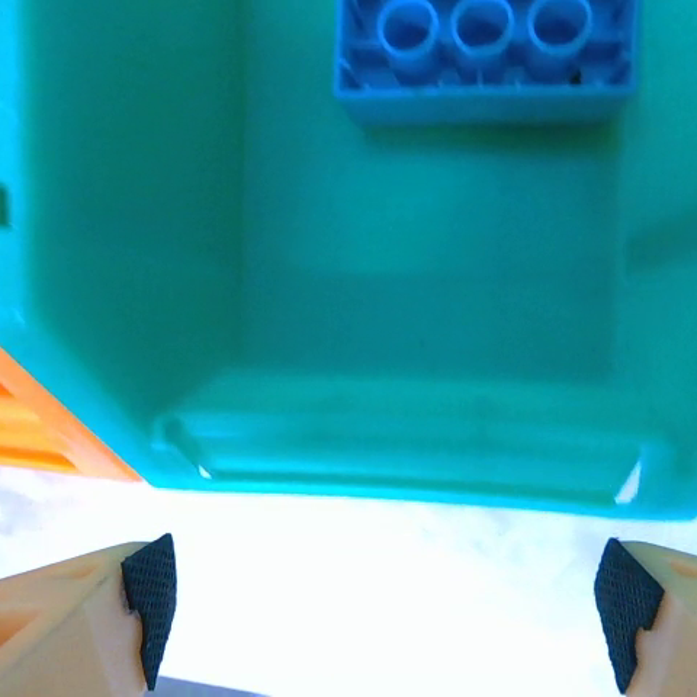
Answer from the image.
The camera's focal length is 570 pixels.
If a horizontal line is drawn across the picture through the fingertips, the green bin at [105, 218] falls above it.
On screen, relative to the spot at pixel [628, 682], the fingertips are higher.
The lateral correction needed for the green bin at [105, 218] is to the left.
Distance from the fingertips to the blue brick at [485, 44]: 0.11 metres.
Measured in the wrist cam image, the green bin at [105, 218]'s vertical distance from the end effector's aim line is 0.05 metres up.
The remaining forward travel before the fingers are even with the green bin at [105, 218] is 0.03 metres.
